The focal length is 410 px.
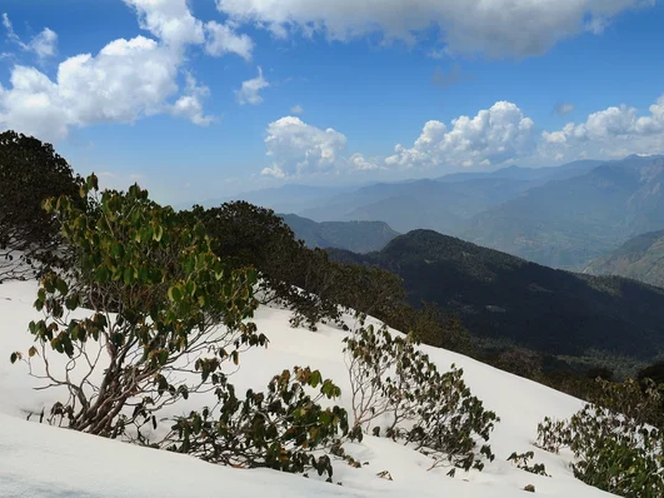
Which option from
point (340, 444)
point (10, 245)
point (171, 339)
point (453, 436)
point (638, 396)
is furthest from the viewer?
point (10, 245)

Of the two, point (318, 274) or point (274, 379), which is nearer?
point (274, 379)

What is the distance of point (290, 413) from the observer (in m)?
4.92

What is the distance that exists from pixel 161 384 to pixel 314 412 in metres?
1.72

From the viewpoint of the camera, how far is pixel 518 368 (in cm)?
4730

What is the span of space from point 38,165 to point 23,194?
620 cm

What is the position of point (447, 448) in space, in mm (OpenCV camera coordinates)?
(2191, 3808, 7943)

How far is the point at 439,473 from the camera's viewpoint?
256 inches

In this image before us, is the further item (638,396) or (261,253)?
(261,253)

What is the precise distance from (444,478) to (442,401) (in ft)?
9.20

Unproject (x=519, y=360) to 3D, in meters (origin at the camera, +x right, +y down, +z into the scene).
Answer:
(24.29, 14.53, 54.18)

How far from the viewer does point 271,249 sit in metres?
20.4

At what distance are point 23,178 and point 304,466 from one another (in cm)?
1858

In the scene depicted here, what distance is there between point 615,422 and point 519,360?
45.6 m

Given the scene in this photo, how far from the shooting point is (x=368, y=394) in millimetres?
9987

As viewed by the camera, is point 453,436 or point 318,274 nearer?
point 453,436

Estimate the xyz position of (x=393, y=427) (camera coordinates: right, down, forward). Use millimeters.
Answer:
(1220, 3564, 8298)

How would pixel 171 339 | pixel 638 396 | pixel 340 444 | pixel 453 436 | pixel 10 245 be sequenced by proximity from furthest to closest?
pixel 10 245 > pixel 638 396 > pixel 453 436 > pixel 340 444 > pixel 171 339

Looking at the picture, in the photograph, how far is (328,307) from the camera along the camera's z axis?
1992cm

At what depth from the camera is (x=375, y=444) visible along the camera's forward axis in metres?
6.62

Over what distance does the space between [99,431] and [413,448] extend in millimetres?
5641

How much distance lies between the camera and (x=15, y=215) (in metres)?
16.7

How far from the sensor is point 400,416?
8.30 metres
